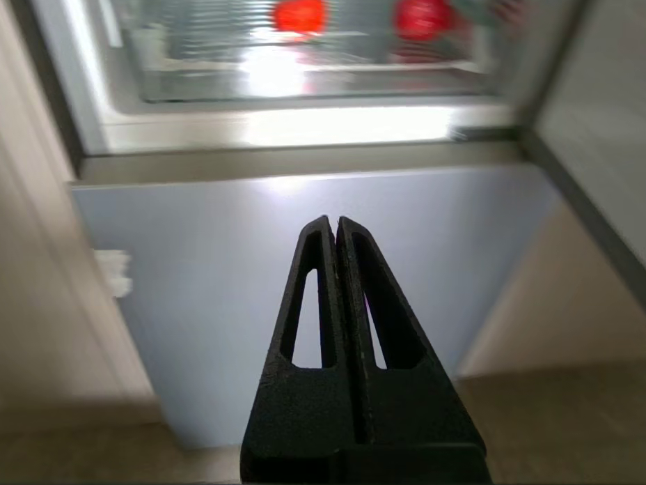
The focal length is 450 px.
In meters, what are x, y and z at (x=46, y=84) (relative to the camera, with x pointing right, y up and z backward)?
(-0.317, 0.181, -0.502)

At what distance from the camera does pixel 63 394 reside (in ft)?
3.138

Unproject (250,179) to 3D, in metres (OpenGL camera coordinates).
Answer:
(-0.087, 0.074, -0.535)

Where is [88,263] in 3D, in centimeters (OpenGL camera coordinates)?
(-37.3, -3.3, -69.7)

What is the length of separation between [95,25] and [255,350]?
1.793 feet

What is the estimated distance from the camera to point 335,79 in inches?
22.95

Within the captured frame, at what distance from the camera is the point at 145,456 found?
1042mm

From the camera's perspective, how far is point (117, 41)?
47.5 cm

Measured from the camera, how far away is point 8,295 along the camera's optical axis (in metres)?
0.720

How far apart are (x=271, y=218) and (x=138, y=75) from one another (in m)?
0.228

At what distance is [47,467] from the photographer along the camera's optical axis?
1.019 meters

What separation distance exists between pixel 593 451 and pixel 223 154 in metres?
1.119

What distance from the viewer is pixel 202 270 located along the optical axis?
62.9 centimetres

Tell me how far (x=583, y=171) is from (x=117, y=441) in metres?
1.109

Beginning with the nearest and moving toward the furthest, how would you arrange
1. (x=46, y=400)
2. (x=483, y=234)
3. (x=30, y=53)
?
(x=30, y=53) → (x=483, y=234) → (x=46, y=400)

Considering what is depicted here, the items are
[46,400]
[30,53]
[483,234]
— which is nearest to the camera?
[30,53]

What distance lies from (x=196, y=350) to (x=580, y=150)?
2.044 ft

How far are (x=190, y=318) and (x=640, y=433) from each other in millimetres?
1130

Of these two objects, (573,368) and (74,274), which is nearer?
(74,274)

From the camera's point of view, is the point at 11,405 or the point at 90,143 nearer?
the point at 90,143

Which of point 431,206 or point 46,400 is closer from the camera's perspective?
point 431,206

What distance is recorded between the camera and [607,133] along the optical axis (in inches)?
18.29

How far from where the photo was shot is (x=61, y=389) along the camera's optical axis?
94.6cm
